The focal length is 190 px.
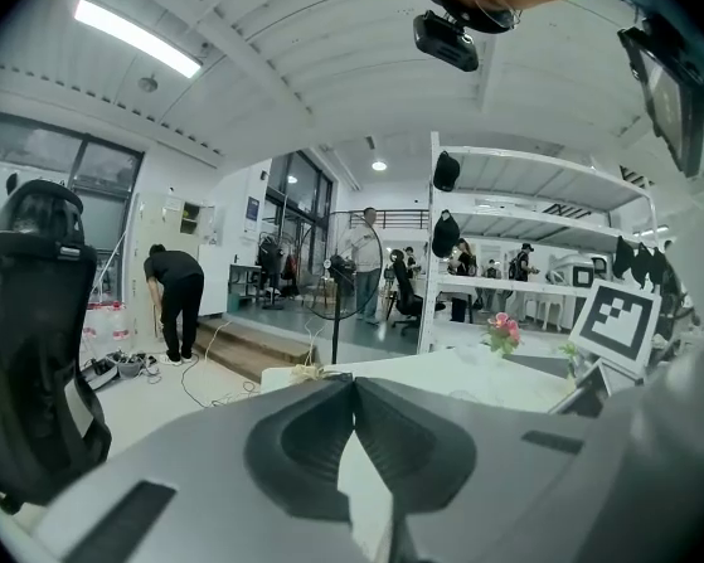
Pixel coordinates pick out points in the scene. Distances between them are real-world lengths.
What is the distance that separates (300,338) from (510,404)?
6.754 feet

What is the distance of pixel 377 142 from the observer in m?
4.84

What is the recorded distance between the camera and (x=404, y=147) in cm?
485.2

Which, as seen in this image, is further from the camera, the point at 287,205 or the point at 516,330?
the point at 287,205

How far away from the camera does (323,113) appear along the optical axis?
183.2 cm

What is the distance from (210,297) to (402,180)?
6.46 metres

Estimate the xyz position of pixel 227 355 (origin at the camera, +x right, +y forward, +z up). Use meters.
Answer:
(-1.301, 1.689, -0.768)

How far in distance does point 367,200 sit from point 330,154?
2.06 metres

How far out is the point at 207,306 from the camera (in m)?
2.33

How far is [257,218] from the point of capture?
3.61 meters

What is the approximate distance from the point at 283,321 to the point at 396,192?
5785 millimetres

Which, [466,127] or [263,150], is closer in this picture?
[466,127]

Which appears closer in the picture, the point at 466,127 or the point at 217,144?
the point at 466,127

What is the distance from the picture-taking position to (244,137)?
2.18 m

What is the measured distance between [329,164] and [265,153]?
4182 millimetres

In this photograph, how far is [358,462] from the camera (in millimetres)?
177

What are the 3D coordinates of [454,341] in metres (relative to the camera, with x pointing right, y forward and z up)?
(0.641, 1.074, -0.377)

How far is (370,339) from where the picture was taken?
204.8cm

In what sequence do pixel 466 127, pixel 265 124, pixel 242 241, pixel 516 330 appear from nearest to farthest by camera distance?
1. pixel 516 330
2. pixel 466 127
3. pixel 265 124
4. pixel 242 241

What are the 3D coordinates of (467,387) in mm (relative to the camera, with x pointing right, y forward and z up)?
(257, 347, -233)

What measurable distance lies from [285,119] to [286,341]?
2719mm

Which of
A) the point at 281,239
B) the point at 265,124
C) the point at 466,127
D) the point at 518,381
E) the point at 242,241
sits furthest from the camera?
the point at 281,239

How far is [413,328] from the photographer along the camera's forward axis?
257.8 cm
